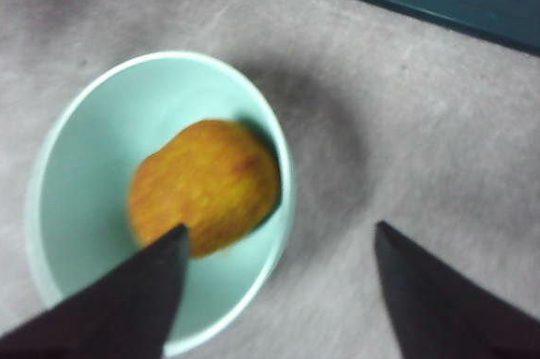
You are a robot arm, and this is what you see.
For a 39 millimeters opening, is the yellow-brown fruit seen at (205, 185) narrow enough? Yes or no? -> No
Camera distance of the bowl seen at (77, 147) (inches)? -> Approximately 7.7 inches
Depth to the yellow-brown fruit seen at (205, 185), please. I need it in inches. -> Approximately 6.9 inches
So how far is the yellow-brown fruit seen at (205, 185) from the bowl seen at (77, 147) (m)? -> Approximately 0.066 meters
